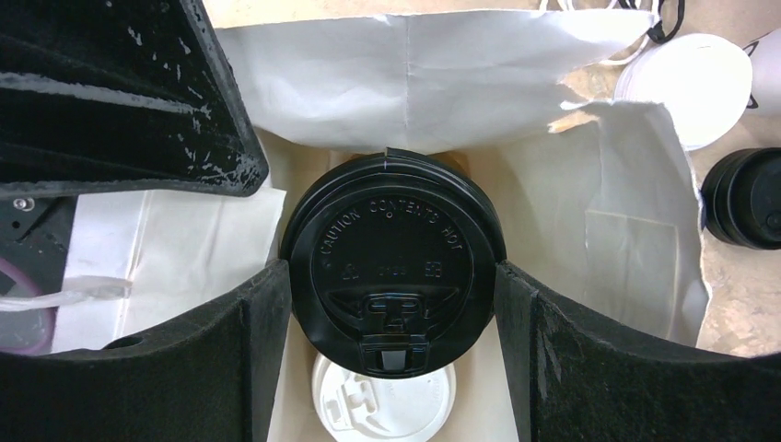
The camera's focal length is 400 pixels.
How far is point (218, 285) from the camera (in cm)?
13.1
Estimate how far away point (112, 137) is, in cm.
8.5
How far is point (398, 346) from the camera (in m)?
0.15
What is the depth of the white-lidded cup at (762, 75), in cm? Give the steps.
Physical span ≈ 6.2 cm
Opposite edges: (762, 36), (762, 115)
Apparent span = 115 − 36 = 79 px
Depth = focal length × physical span / apparent span = 400 × 6.2 / 79 = 31.4 cm
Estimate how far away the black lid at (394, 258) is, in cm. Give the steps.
Physical span ≈ 8.7 cm
Opposite edges: (371, 156), (421, 374)
Apparent span = √((421 − 371)² + (374 − 156)²) = 224 px
Depth = focal length × physical span / apparent span = 400 × 8.7 / 224 = 15.5 cm
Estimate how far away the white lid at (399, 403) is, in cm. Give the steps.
Physical span ≈ 8.2 cm
Opposite edges: (313, 397), (451, 407)
Apparent span = √((451 − 313)² + (407 − 397)²) = 138 px
Depth = focal length × physical span / apparent span = 400 × 8.2 / 138 = 23.8 cm
